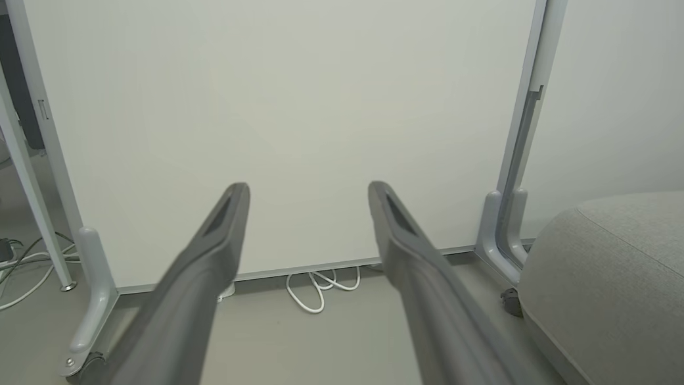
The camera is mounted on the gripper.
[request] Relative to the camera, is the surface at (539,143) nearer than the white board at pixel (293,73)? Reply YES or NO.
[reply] NO
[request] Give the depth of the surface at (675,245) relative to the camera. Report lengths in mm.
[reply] Roughly 456 mm from the viewpoint.
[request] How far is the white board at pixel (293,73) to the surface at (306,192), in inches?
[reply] They're about 10.4 in apart.
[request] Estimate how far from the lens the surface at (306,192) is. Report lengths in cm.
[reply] It's 73.5 cm away.
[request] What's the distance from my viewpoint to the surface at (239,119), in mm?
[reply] It's 628 mm away.
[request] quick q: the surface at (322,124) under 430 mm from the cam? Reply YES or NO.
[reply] NO
